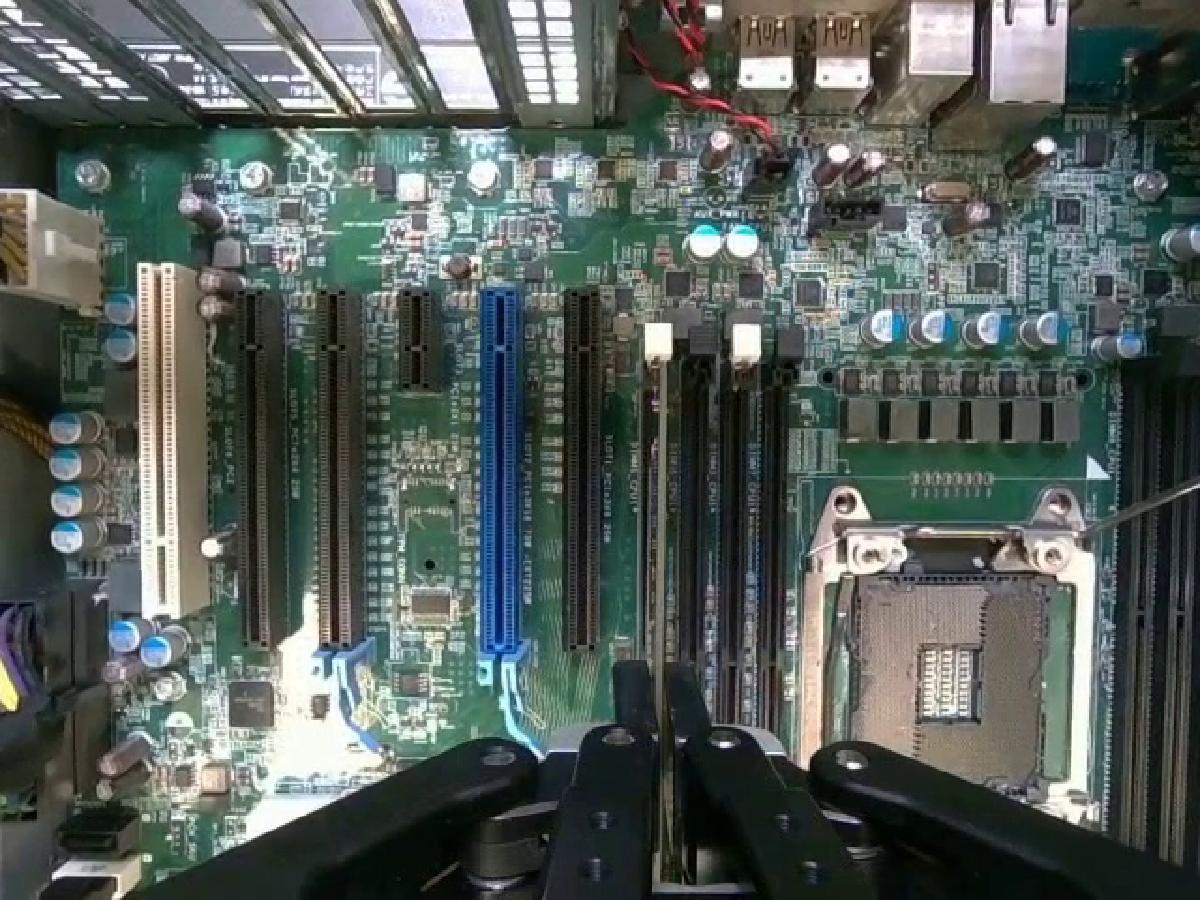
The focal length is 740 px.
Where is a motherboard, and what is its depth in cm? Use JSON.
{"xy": [484, 417], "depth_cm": 18.5}
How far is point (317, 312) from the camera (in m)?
0.18
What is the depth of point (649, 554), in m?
0.19
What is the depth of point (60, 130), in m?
0.19
